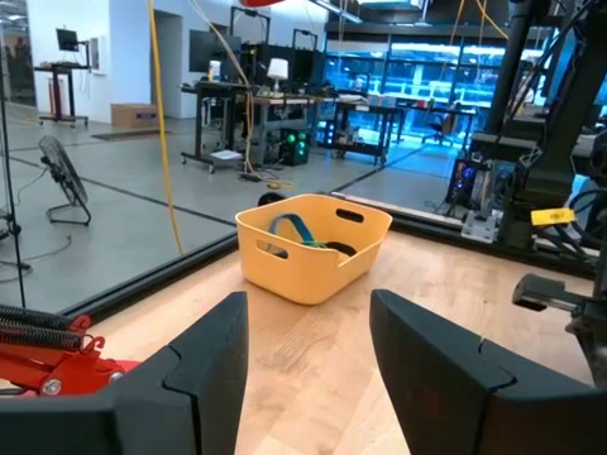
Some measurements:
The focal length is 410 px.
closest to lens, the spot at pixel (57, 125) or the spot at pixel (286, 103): The spot at pixel (286, 103)
